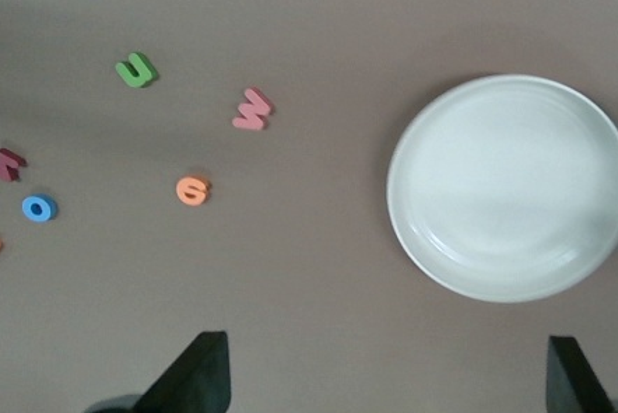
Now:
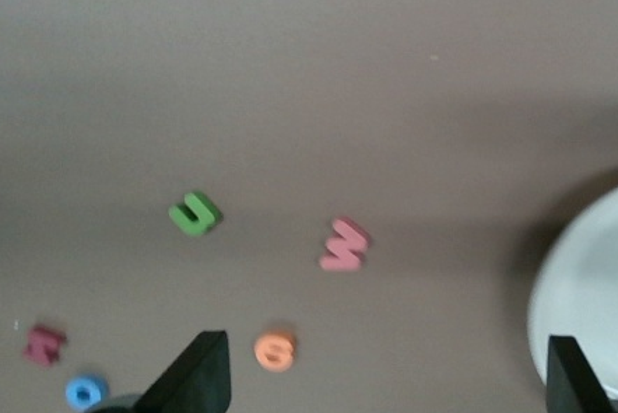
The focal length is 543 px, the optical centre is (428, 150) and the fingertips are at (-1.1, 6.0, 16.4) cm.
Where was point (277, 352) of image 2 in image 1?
[194, 191]
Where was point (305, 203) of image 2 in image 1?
[225, 72]
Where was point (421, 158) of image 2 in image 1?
[318, 47]
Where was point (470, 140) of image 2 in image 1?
[357, 36]
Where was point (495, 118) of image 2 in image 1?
[377, 21]
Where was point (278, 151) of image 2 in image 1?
[207, 28]
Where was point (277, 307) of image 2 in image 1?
[197, 155]
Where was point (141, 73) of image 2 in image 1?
out of view
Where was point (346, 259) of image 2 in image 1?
[253, 121]
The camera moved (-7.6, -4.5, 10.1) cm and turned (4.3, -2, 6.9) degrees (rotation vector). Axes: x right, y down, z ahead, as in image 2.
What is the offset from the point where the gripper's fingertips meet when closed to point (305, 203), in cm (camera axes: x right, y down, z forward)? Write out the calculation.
In image 1: (225, 72)
Lens distortion: small
With the camera's turn undone = (225, 72) rotated by (-4.3, 2, -6.9) degrees = (242, 137)
Parallax in y = 137 - 203 = -66 px
Pixels from centre = 137 - 150 = -13 px
Depth = (focal length * move down - pixels from centre * move ahead) / parallax = (543 * (-4.5) - (-13) * 10.1) / (-66) = (-2443.5 - (-131.3)) / (-66) = -2312.2 / (-66) = 35.0 cm
Right of the camera = (x - centre x) * depth / focal length = (305 - 428) * 35.0 / 543 = -7.9 cm
Down from the camera = (y - centre y) * depth / focal length = (203 - 150) * 35.0 / 543 = 3.4 cm
Offset = (right, down, depth) - fingertips = (-7.9, 3.4, 35.0) - (-1.1, 6.0, 16.4) = (-6.8, -2.6, 18.6) cm
Would closing now pinch that exact spot? no
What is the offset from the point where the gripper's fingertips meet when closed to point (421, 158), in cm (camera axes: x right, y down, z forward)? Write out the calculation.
In image 1: (318, 47)
Lens distortion: small
With the camera's turn undone = (318, 47) rotated by (-4.3, 2, -6.9) degrees = (330, 102)
Parallax in x = 330 - 421 = -91 px
Pixels from centre = 330 - 428 = -98 px
Depth = (focal length * move right - pixels from centre * move ahead) / parallax = (543 * (-7.6) - (-98) * 10.1) / (-91) = (-4126.8 - (-989.8)) / (-91) = -3137 / (-91) = 34.5 cm
Right of the camera = (x - centre x) * depth / focal length = (421 - 428) * 34.5 / 543 = -0.4 cm
Down from the camera = (y - centre y) * depth / focal length = (158 - 150) * 34.5 / 543 = 0.5 cm
Offset = (right, down, depth) - fingertips = (-0.4, 0.5, 34.5) - (-1.1, 6.0, 16.4) = (0.7, -5.5, 18.1) cm
Would closing now pinch that exact spot? no
